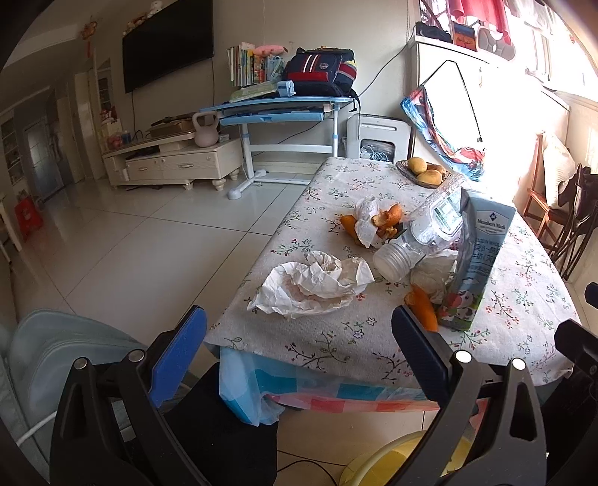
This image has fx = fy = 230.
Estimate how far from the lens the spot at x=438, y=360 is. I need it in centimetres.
Approx. 6.2 centimetres
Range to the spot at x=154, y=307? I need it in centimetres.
Approx. 72.5 centimetres
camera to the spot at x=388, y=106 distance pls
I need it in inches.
Approx. 45.8 inches
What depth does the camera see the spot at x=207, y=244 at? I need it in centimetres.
Approx. 102.2 centimetres
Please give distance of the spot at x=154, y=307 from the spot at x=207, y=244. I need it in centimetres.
Approx. 40.1 centimetres
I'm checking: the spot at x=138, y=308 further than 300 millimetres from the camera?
Yes
